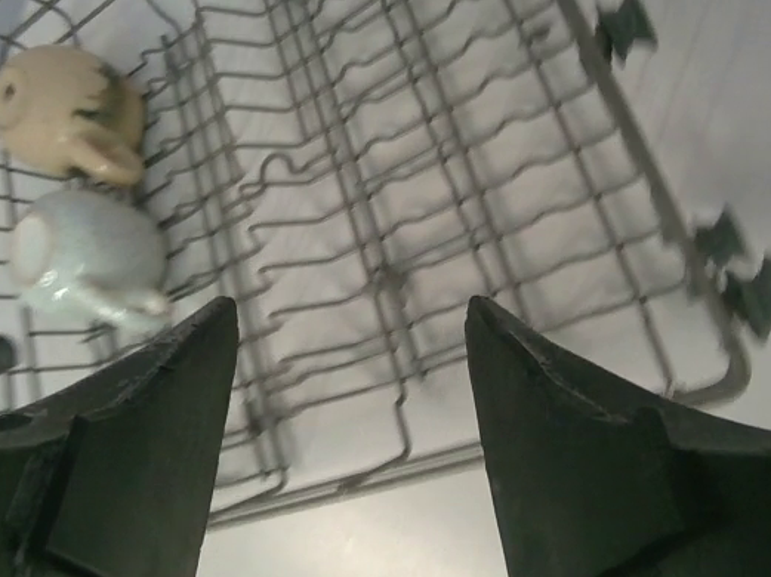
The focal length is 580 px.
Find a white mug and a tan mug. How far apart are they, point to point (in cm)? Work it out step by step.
White mug: at (91, 253), depth ≈ 38.5 cm
Tan mug: at (67, 110), depth ≈ 41.6 cm
Offset across the image ≈ 10.8 cm
Depth offset = 41.6 − 38.5 = 3.1 cm
Straight-line distance = √(offset across the image² + depth offset²) = √(10.8² + 3.1²) = 11.2 cm
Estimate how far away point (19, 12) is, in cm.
63.1
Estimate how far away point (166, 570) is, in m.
0.092
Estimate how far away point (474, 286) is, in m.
0.338
